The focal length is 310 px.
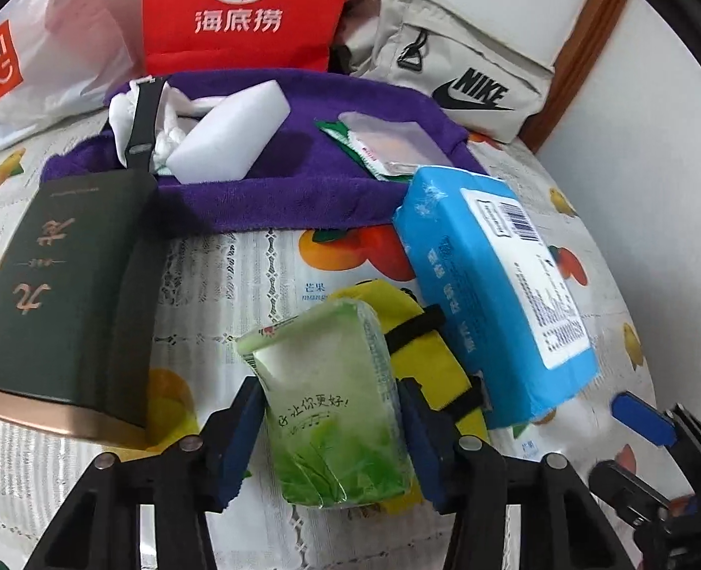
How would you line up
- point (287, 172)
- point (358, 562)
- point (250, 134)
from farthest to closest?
point (287, 172)
point (250, 134)
point (358, 562)

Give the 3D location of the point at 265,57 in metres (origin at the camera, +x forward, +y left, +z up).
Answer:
(0.272, 0.092, 0.264)

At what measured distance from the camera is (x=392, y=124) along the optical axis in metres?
0.285

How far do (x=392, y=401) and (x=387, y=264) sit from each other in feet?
0.389

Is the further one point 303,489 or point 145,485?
point 303,489

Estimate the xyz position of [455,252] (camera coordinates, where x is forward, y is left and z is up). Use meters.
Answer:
(0.158, -0.057, 0.018)

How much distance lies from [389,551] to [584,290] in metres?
0.325

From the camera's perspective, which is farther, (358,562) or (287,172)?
(287,172)

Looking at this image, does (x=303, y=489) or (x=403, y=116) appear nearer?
(x=303, y=489)

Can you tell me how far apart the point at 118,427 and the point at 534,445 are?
0.231m

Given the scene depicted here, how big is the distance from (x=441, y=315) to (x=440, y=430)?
0.270 ft

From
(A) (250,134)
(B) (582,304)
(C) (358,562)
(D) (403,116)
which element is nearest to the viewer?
(C) (358,562)

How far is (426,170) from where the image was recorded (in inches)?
6.90

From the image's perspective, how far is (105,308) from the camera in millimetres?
81

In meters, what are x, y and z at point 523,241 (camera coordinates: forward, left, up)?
(0.168, -0.107, 0.028)

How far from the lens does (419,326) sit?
15.1 centimetres

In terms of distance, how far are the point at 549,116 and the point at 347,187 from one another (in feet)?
2.090

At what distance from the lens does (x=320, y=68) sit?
0.999 ft

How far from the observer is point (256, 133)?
16.2 cm

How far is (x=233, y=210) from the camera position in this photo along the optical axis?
163 mm

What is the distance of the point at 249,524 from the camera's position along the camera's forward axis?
0.330ft

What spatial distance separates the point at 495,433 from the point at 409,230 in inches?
5.53

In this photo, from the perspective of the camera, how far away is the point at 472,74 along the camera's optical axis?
0.315 metres
